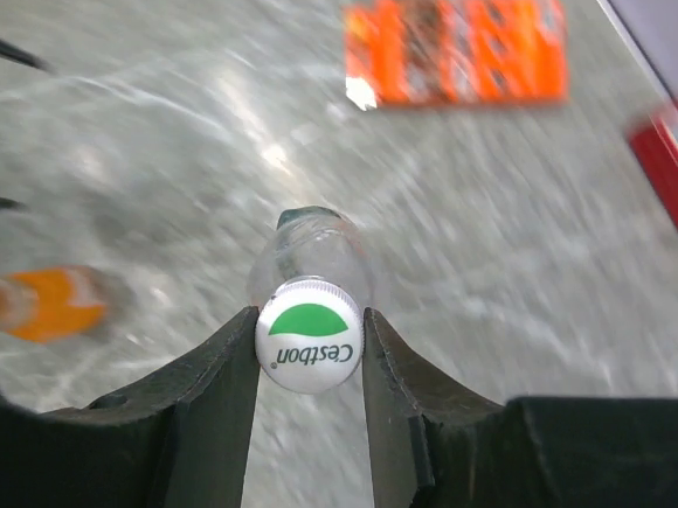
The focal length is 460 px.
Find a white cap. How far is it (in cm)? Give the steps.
Pixel: (309, 328)
Edge pixels: (309, 279), (309, 392)
Apparent size = 392 - 279 = 113 px
Physical size ≈ 3.5 cm
Distance from the camera = focal length × physical size / apparent size = 460 × 3.5 / 113 = 14.2 cm
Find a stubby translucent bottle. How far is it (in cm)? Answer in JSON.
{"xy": [311, 283], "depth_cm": 14.1}
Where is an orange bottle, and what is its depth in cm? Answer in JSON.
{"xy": [41, 306], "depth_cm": 34.9}
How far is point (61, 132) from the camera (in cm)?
44.7
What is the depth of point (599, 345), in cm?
44.6
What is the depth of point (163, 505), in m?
0.065
